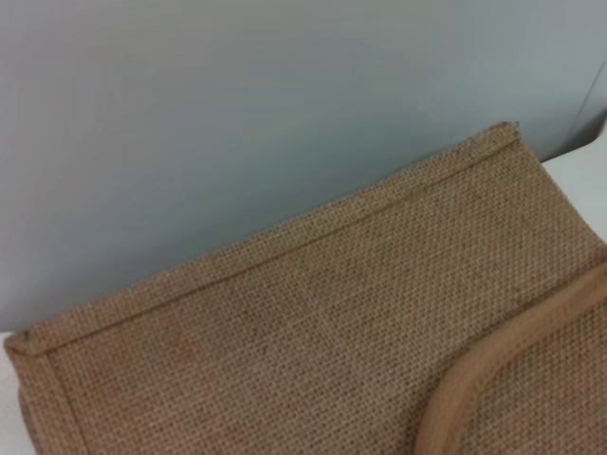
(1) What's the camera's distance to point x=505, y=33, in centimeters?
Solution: Maybe 30.0 cm.
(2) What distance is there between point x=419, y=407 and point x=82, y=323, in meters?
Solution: 0.152 m or so.
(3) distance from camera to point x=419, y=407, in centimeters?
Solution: Estimated at 25.0 cm.
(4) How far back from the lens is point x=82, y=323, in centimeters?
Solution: Roughly 25.8 cm.
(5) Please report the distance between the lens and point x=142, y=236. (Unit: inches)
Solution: I'd estimate 11.6 in.
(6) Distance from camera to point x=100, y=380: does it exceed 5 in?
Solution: Yes.
